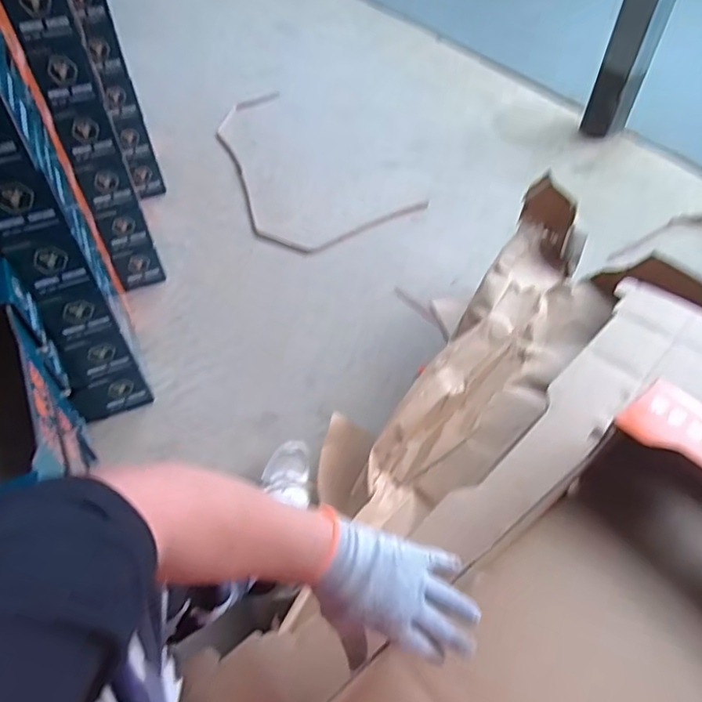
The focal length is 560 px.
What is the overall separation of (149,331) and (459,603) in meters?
0.815

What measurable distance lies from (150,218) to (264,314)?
41.1 centimetres

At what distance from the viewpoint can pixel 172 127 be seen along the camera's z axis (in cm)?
147.2

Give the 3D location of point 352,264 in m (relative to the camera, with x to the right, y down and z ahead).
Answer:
(0.002, -0.182, 1.172)

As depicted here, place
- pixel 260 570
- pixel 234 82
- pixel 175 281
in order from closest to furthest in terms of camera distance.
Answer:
pixel 260 570
pixel 175 281
pixel 234 82

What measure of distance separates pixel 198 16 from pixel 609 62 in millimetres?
1375

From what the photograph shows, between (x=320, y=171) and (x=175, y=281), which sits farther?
(x=320, y=171)

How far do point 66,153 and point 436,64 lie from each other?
3.824 feet

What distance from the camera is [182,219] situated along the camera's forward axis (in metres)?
1.262

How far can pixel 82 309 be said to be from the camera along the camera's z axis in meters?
0.770

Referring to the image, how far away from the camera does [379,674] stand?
51.2cm

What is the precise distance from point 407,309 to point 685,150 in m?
0.837

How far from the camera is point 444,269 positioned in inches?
45.51

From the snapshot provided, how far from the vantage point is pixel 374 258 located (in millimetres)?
1179

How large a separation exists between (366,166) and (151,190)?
51.2 centimetres

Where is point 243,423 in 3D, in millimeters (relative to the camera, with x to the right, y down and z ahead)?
(-179, 121, 929)

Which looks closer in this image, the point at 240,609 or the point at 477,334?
the point at 240,609

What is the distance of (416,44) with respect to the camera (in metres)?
1.747

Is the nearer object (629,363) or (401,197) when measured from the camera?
(629,363)

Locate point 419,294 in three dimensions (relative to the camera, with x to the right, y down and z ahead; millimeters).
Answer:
(136, -111, 1110)

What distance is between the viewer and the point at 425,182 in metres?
1.321

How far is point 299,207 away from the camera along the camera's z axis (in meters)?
1.279

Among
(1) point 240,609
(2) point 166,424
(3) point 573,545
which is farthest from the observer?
(2) point 166,424
